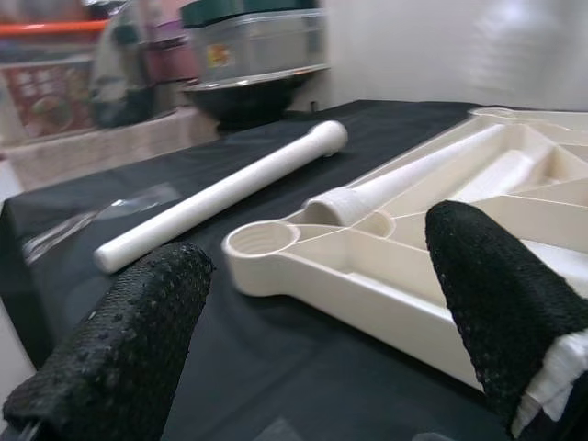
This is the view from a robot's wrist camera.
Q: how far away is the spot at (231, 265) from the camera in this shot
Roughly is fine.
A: Roughly 0.28 metres.
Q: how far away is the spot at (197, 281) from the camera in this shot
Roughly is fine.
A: Roughly 0.09 metres.
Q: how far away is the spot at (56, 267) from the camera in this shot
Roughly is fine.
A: Roughly 0.35 metres.
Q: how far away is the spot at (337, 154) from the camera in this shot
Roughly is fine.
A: Roughly 0.58 metres.
